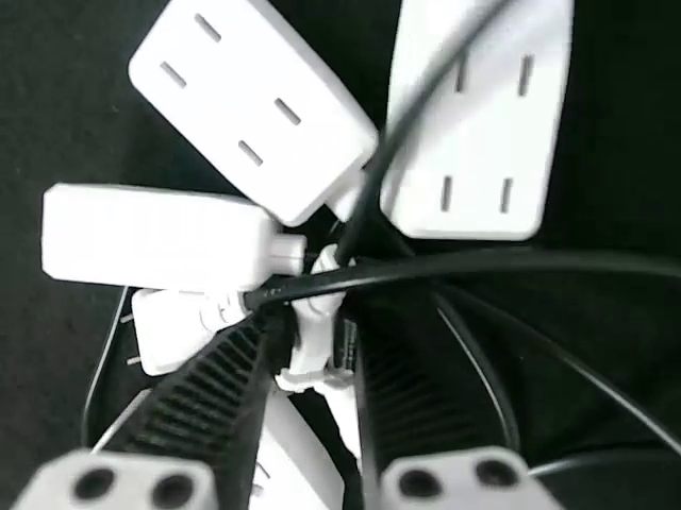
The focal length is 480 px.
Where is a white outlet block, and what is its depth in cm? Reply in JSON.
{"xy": [469, 177], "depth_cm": 9.2}
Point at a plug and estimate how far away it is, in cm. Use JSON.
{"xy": [226, 69], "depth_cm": 9.5}
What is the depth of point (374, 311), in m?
0.13
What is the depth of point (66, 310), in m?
0.15
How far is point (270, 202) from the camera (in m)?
0.10
